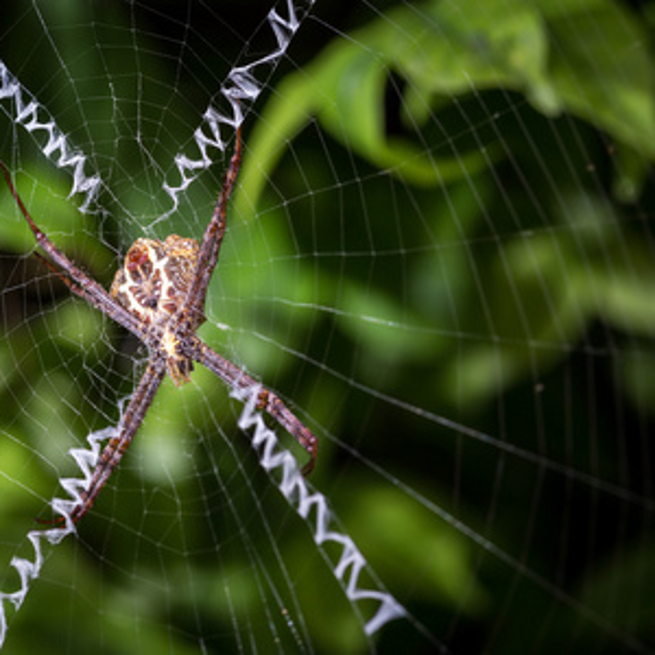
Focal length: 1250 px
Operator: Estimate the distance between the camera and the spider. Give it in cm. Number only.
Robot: 11.3
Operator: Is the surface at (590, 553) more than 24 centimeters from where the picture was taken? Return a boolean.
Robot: False
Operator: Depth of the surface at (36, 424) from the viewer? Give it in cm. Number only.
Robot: 11.5
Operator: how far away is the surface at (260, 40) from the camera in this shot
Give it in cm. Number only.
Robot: 10.5
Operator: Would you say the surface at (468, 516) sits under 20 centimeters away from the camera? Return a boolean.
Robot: True
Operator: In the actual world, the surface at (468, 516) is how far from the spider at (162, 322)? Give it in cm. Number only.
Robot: 3.1
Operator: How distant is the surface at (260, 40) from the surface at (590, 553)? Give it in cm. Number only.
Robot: 5.0
